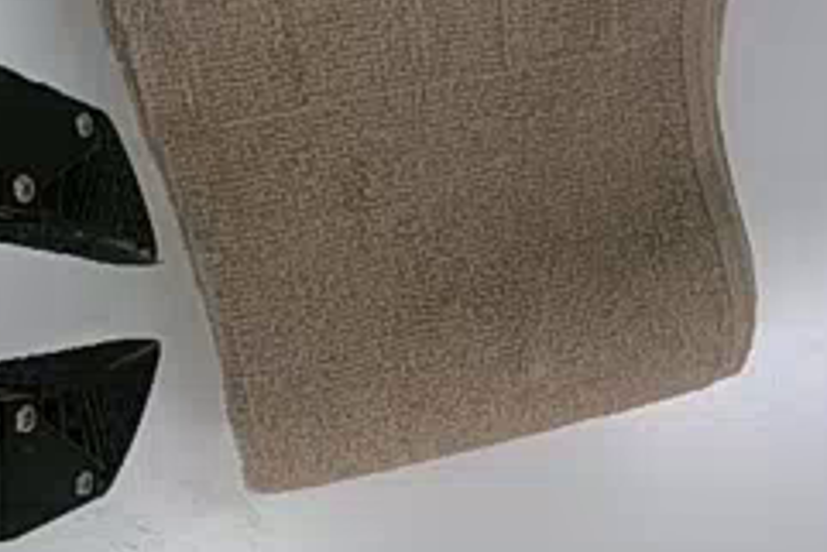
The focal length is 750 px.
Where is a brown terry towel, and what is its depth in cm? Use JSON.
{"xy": [420, 56], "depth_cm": 21.0}
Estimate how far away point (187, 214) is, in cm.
21.0
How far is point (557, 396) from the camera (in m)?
0.236
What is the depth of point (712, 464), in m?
0.322
